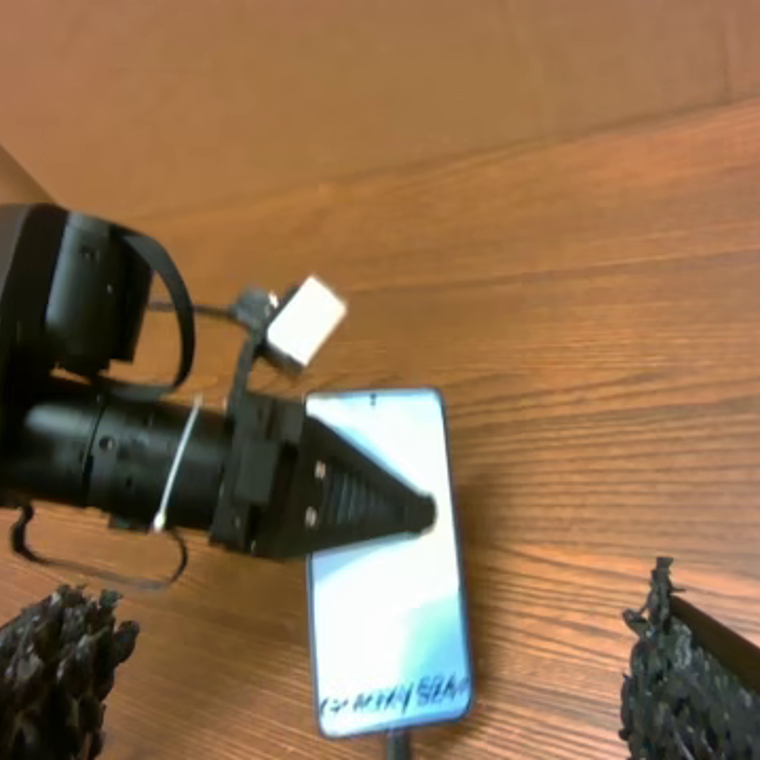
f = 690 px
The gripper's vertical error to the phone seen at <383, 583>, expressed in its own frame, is 147mm down.
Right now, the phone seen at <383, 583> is 230mm from the gripper tips.
